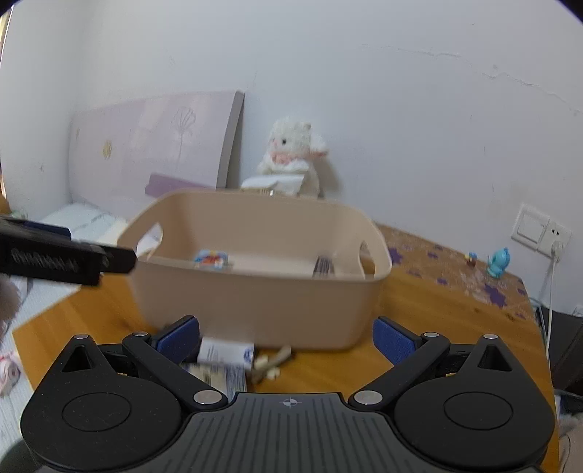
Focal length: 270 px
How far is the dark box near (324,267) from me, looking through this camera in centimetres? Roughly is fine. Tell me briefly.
The camera is 43 cm from the dark box near (324,267).
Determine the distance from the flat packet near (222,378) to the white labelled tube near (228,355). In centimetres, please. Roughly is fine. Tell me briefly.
About 4 cm apart.
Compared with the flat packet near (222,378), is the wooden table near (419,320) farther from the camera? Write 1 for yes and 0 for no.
1
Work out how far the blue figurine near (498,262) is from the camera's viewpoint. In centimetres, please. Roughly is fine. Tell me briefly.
48 cm from the camera.
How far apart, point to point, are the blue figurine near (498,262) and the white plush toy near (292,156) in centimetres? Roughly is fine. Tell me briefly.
Around 54 cm.
